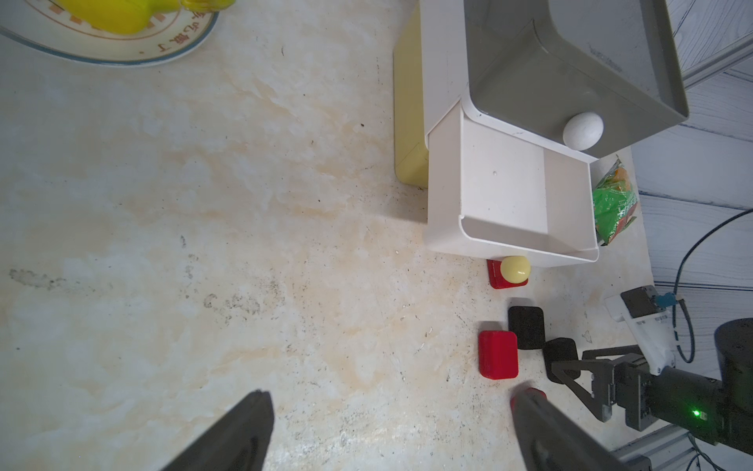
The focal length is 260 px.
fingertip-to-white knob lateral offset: right 16.6 centimeters
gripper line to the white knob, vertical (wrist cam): up 7.4 centimeters
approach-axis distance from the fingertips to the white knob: 17.7 centimeters
